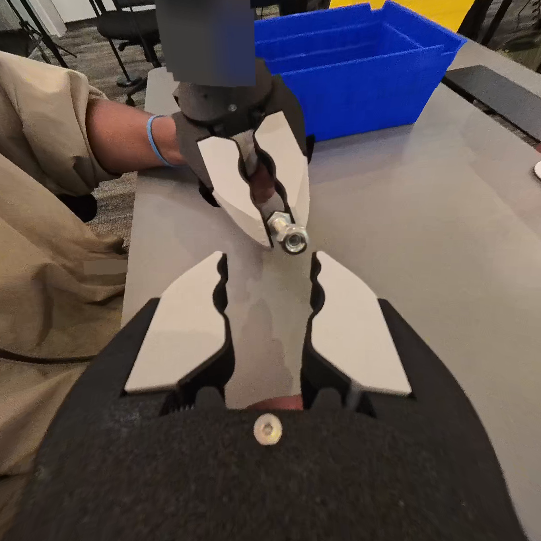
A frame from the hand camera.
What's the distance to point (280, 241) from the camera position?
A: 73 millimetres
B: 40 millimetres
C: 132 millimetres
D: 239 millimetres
C
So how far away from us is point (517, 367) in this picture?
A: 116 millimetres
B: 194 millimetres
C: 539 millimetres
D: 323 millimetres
B
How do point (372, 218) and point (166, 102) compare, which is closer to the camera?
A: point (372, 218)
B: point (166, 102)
A
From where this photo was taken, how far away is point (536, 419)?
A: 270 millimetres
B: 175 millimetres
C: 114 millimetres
B
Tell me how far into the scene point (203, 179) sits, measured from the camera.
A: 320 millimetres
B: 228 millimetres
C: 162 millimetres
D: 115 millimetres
C
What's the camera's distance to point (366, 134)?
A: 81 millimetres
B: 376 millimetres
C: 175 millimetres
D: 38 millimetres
B
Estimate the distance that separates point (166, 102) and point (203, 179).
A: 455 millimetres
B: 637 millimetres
A
